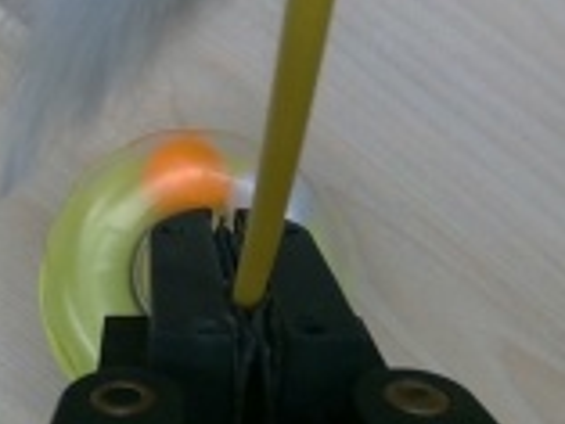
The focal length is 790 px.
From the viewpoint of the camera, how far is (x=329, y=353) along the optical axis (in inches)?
3.22

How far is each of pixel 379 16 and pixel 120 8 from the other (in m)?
0.09

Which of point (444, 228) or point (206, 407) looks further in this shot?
point (444, 228)

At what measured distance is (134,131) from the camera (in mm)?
275

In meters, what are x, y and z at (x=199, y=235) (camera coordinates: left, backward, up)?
(0.013, -0.120, -0.004)

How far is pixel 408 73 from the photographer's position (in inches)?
11.57

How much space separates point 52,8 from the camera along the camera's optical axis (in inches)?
10.57

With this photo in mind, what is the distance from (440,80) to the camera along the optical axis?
0.30 m

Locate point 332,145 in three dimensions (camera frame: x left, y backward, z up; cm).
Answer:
(-1.7, -28.9, 2.4)

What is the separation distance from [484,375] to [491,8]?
13.3cm

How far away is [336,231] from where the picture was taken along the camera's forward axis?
0.947 feet

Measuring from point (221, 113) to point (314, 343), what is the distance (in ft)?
0.68

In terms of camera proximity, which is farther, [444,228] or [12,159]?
[444,228]

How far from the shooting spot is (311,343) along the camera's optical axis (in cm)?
8.1

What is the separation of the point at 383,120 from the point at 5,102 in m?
0.14

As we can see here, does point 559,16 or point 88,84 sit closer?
point 88,84

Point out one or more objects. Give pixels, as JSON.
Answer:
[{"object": "yellow-green ring", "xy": [88, 274]}, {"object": "thin yellow stick", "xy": [300, 48]}, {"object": "orange ball", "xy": [185, 177]}]

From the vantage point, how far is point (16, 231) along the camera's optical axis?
0.876ft
